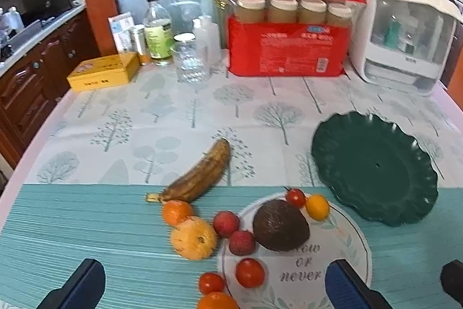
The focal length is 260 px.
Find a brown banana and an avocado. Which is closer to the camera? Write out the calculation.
Brown banana: pixel (205, 174), depth ≈ 36.8 cm
Avocado: pixel (281, 226), depth ≈ 29.1 cm
Compare the depths: 29.1 < 36.8
Closer: avocado
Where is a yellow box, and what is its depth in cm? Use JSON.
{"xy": [109, 71], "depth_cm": 58.3}
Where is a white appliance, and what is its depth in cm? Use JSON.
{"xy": [402, 34], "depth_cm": 42.7}
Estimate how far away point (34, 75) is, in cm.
124.4
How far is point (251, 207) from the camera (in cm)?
36.5
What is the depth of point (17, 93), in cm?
112.0
